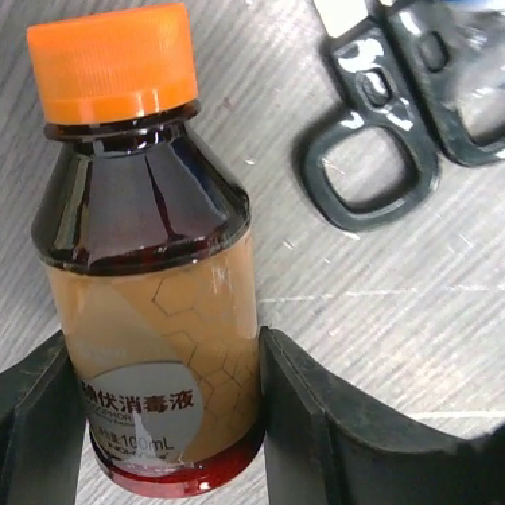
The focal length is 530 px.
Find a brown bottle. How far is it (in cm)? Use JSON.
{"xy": [142, 228], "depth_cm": 9.5}
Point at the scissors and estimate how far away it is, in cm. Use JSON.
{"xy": [396, 57], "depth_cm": 11.3}
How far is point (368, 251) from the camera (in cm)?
14.4
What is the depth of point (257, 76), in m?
0.119
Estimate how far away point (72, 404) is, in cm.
11.9
